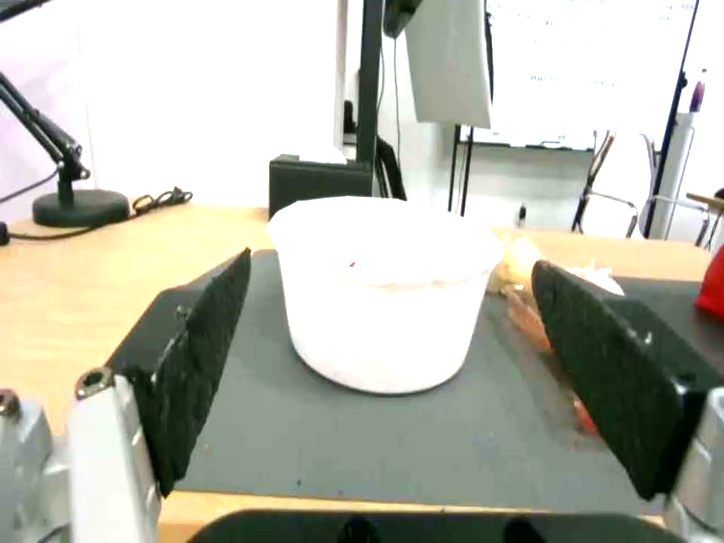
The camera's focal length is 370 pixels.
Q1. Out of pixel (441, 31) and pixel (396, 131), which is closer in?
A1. pixel (441, 31)

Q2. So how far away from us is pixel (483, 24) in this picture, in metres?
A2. roughly 1.61 meters

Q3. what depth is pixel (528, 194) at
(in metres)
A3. roughly 3.15 meters

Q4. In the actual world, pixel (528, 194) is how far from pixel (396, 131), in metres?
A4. roughly 1.22 meters

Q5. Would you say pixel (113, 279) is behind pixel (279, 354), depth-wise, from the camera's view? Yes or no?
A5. yes

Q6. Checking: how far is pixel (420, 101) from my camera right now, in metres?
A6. roughly 2.05 meters

